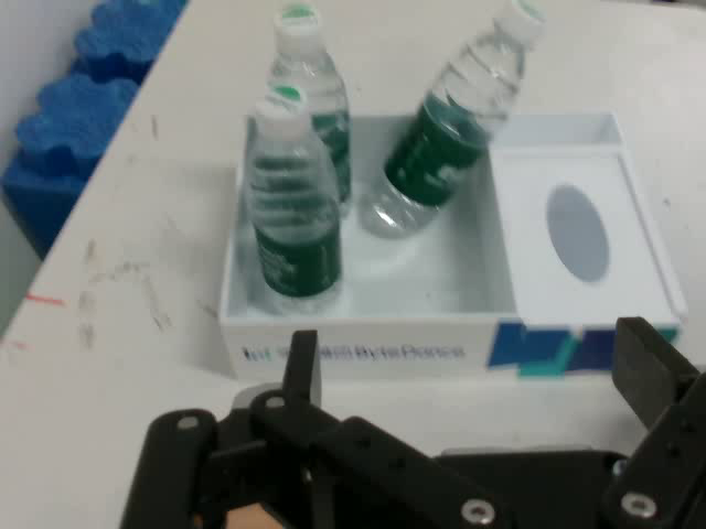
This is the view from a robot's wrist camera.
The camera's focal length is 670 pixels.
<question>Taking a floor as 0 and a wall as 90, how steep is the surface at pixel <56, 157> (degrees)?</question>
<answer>74</answer>
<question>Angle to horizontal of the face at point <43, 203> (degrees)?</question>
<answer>90</answer>
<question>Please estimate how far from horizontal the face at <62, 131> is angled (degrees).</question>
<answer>5</answer>
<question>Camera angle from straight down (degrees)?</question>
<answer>37</answer>
